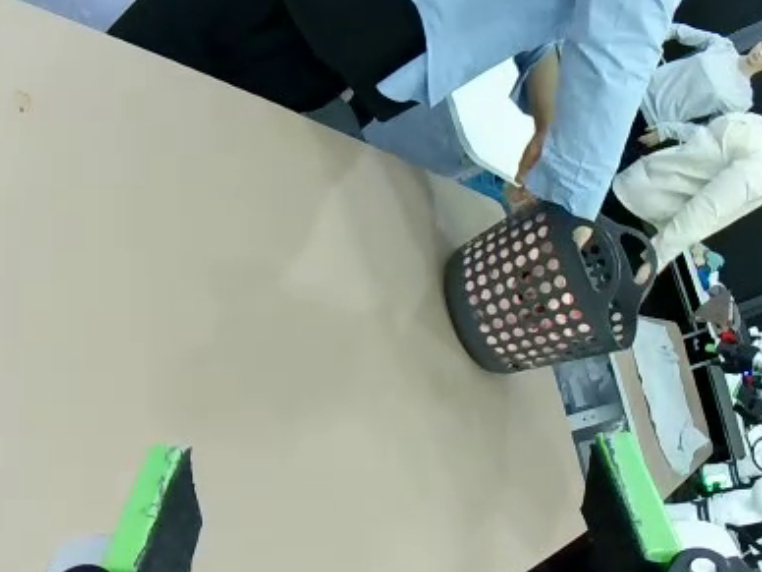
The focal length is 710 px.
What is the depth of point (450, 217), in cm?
106.3
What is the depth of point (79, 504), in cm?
42.0
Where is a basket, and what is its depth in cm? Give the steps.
Location: (535, 297)
Edges: (535, 204), (567, 360)
Size in pixels = √((567 - 535)² + (360 - 204)²) = 159 px
Actual size ≈ 20.5 cm
Distance = focal length · actual size / size in pixels = 710 · 20.5 / 159 = 91.5 cm
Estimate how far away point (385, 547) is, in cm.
66.4
